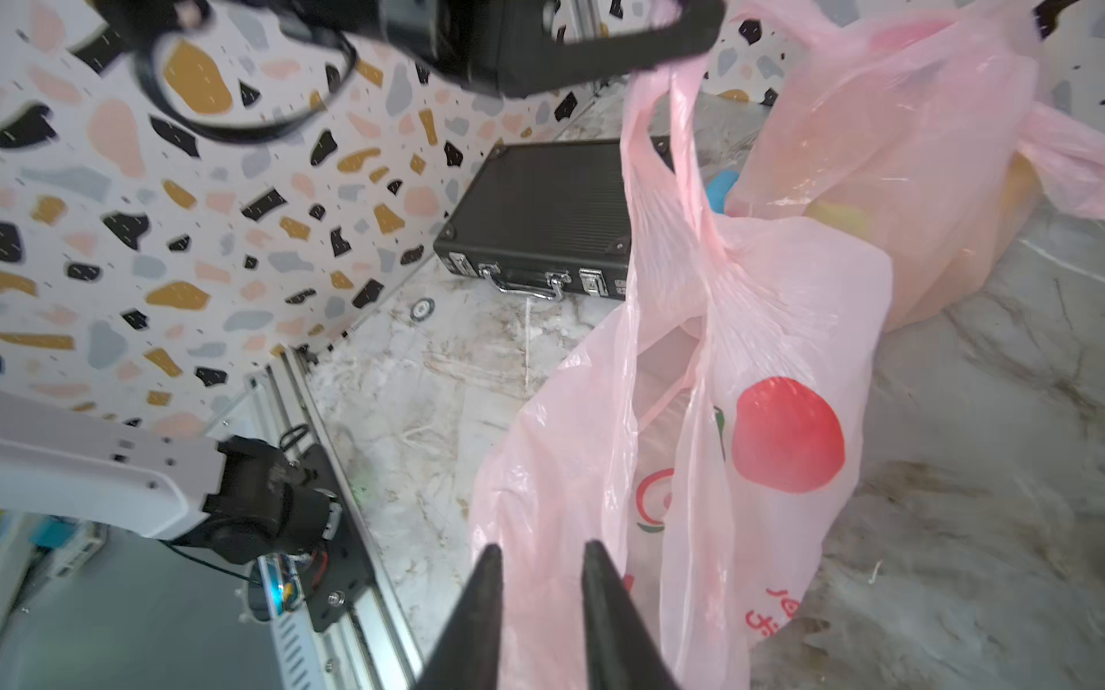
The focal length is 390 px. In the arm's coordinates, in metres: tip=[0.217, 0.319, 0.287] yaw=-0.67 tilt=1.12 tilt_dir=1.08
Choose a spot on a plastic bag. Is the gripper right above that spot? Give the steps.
Plastic bag: at (777, 299)
Spot straight below the gripper: (662, 619)
Error right in the picture ≈ 0.091 m
Error up in the picture ≈ 0.108 m
Picture right, in the arm's axes = (cos(yaw), sin(yaw)) = (cos(-0.67), sin(-0.67)) = (0.784, -0.621)
Picture up, in the arm's axes = (-sin(yaw), cos(yaw)) = (0.621, 0.784)
Move = error right × picture right + error up × picture up = 0.091 × (0.784, -0.621) + 0.108 × (0.621, 0.784) = (0.138, 0.028) m
Goal = tip + move = (0.217, 0.319) + (0.138, 0.028) = (0.355, 0.347) m
Distance to move = √(0.138² + 0.028²) = 0.141 m
Lined up (within 0.02 m)? 0.141 ≥ 0.02, so no
